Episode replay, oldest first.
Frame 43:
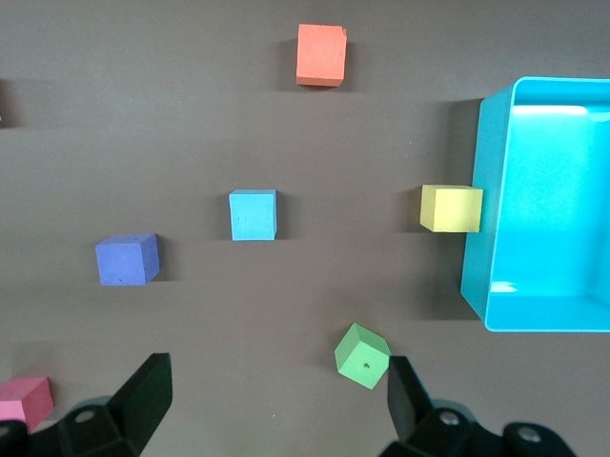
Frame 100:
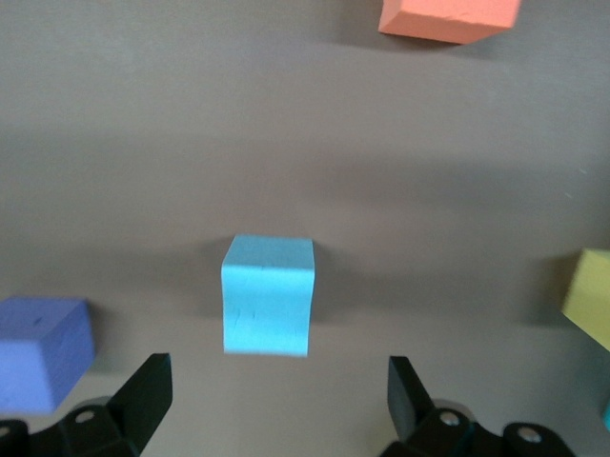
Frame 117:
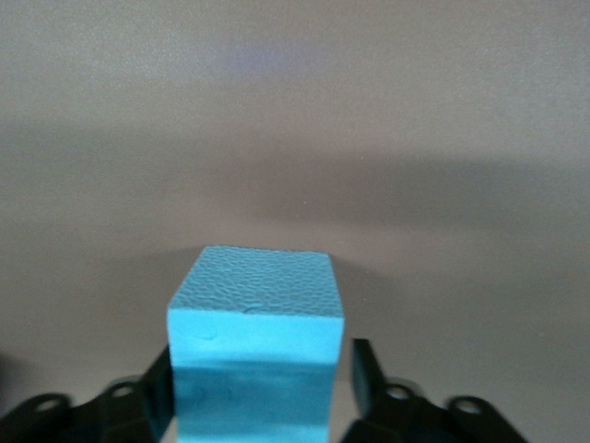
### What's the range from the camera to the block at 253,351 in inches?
About 4.8 inches.

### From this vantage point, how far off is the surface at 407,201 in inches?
About 6.6 inches.

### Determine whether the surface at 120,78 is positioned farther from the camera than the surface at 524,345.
No.

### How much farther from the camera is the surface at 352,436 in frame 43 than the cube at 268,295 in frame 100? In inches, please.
15.9 inches.

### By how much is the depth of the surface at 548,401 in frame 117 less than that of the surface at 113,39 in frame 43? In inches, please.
11.5 inches.

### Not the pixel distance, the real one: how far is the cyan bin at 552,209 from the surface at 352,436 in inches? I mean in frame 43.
About 19.7 inches.

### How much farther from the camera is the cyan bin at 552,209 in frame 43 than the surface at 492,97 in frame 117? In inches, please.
16.1 inches.

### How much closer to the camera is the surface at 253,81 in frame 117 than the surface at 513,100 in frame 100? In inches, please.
4.1 inches.

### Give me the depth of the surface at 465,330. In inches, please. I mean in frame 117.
About 7.4 inches.

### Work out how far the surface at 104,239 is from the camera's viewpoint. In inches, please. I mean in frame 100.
About 11.1 inches.

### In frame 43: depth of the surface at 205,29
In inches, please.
About 19.6 inches.

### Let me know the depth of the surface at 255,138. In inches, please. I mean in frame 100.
About 10.3 inches.

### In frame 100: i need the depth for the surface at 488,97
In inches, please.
About 10.0 inches.

